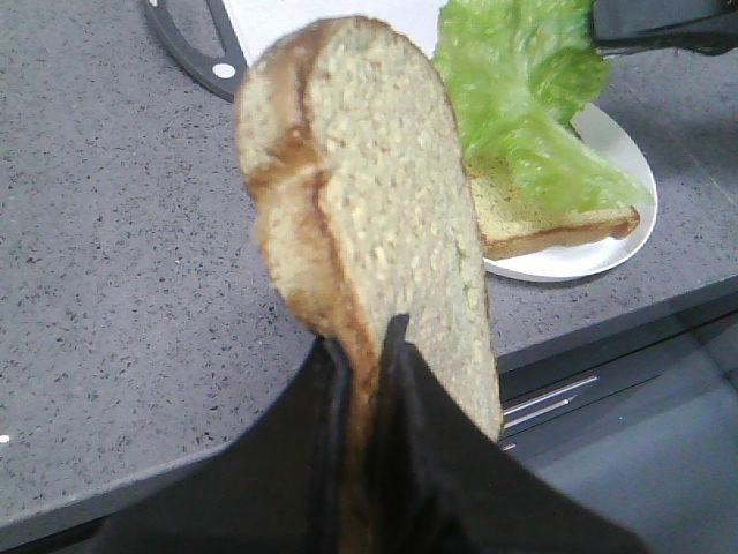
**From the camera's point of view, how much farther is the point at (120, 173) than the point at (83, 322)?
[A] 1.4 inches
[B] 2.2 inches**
B

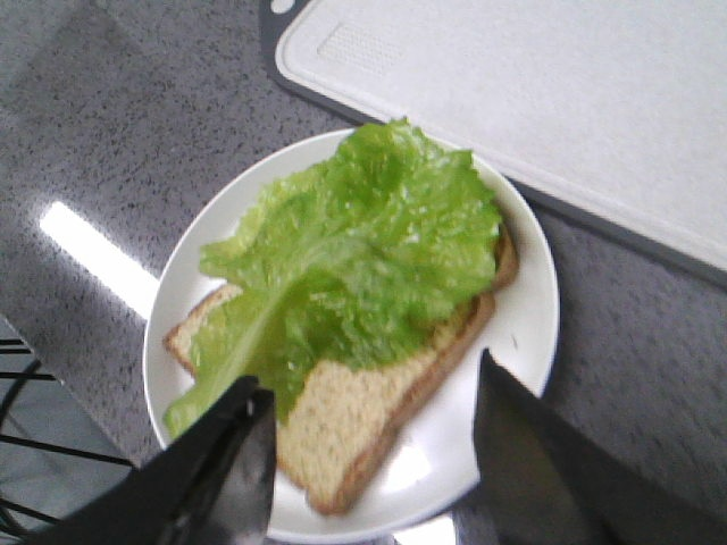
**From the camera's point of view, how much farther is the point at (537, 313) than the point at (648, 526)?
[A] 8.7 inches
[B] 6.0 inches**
B

